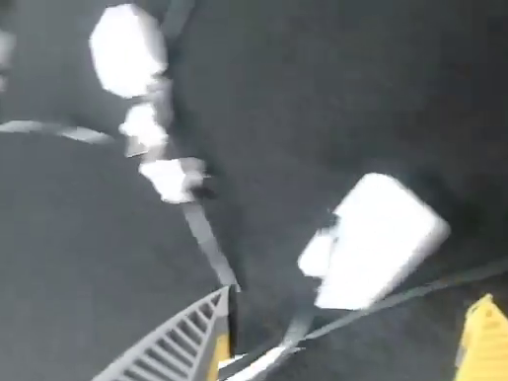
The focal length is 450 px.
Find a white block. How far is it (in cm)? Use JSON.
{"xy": [376, 242], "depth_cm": 18.6}
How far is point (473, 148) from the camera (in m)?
0.181
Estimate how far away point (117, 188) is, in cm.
31.8
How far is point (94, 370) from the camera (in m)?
0.311
